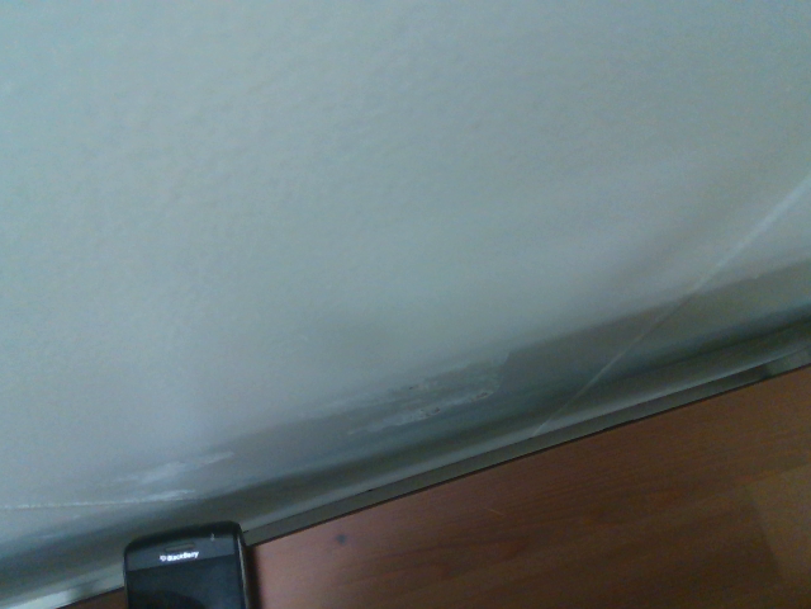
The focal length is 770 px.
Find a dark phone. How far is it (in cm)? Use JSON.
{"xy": [185, 570], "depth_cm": 36.5}
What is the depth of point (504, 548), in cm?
37.3
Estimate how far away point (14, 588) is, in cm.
38.3
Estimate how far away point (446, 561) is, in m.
0.373
